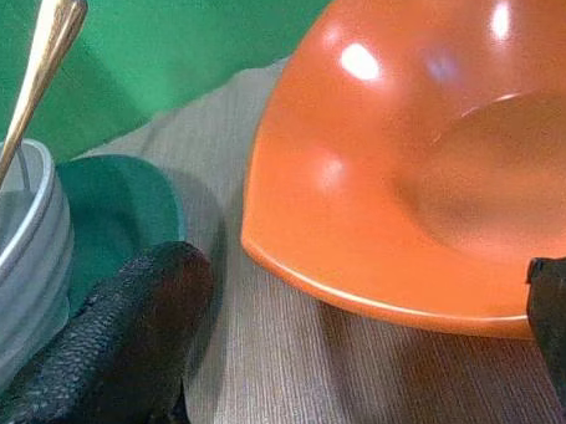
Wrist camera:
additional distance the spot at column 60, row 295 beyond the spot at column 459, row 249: 35 mm
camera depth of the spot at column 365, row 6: 209 mm
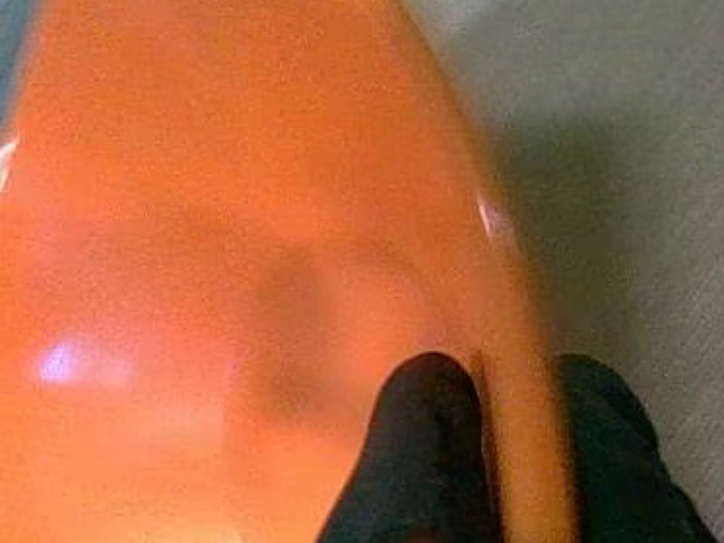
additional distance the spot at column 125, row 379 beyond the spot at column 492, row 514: 130 mm
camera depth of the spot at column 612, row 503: 62 mm
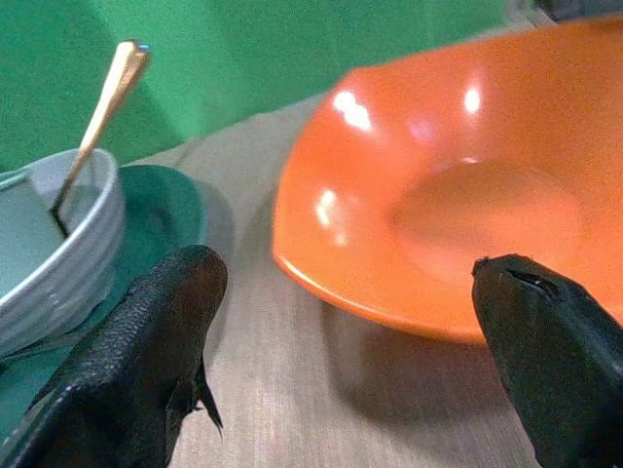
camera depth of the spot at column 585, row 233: 174 mm
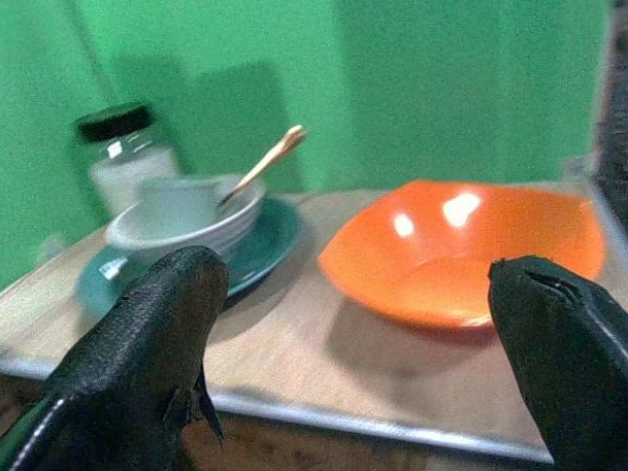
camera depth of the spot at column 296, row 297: 366 mm
